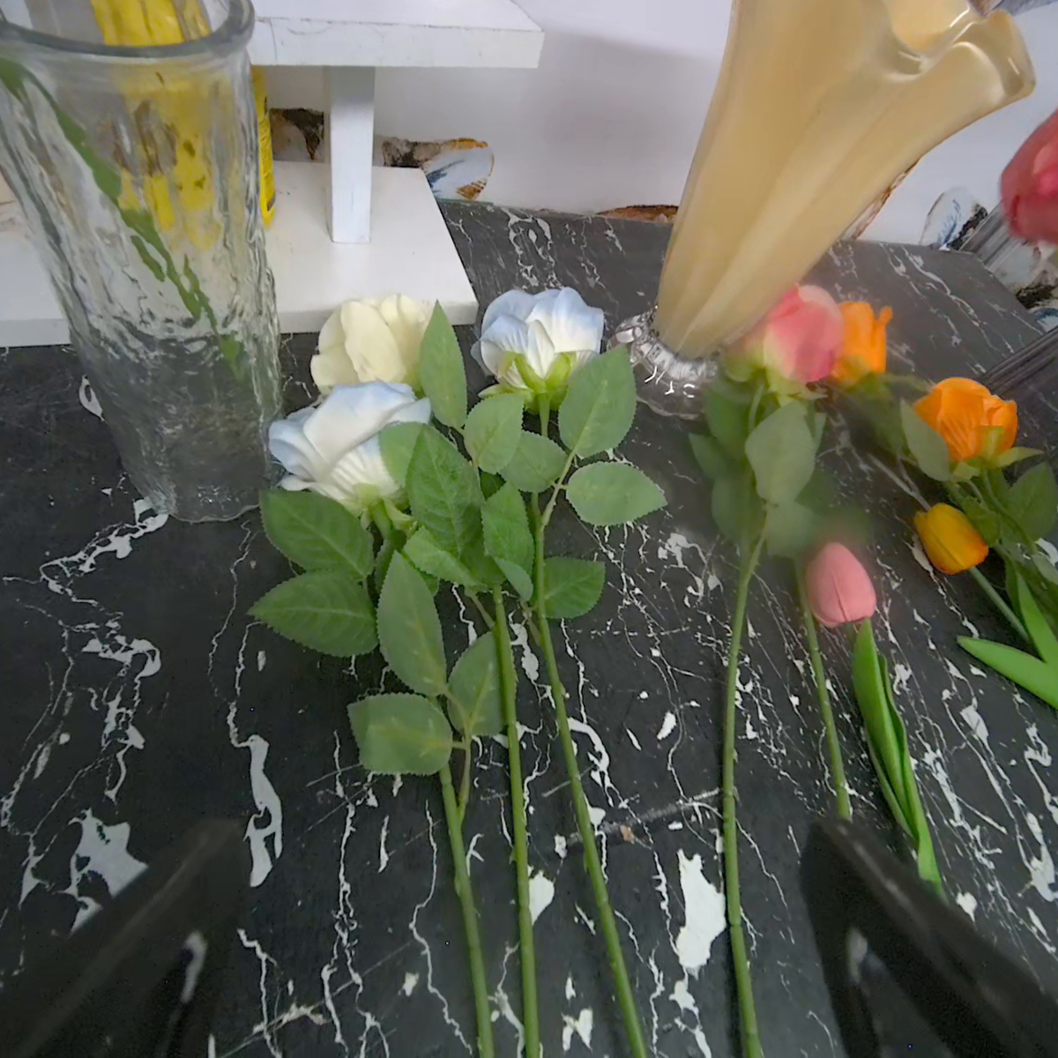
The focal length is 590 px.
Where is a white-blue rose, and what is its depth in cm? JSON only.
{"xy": [327, 450], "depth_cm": 27.7}
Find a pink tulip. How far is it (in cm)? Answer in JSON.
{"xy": [838, 582], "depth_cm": 33.2}
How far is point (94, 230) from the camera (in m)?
0.18
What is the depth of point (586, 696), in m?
0.30
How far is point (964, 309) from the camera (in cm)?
63.0
